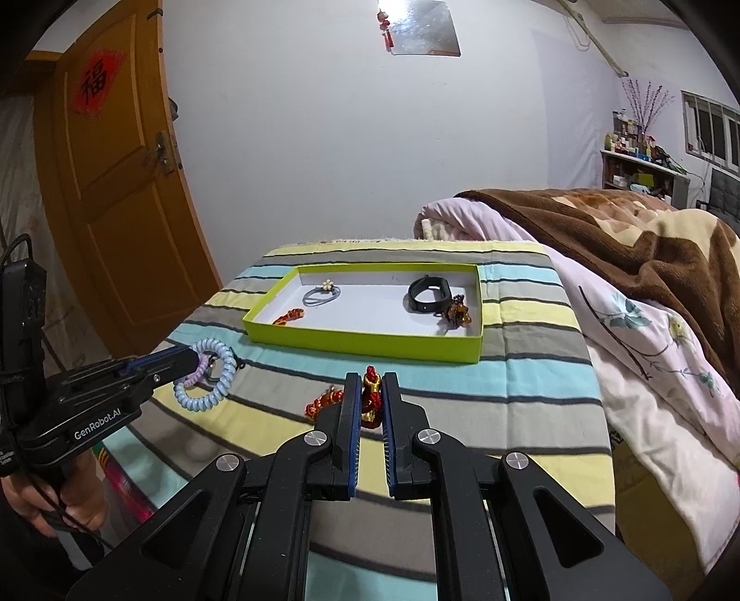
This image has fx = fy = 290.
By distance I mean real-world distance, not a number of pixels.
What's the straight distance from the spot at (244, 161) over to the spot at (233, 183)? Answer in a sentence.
I get 126 mm.
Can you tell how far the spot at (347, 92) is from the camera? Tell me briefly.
Approximately 1055 mm.
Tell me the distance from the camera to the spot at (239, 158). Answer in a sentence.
It's roughly 1135 mm from the lens.
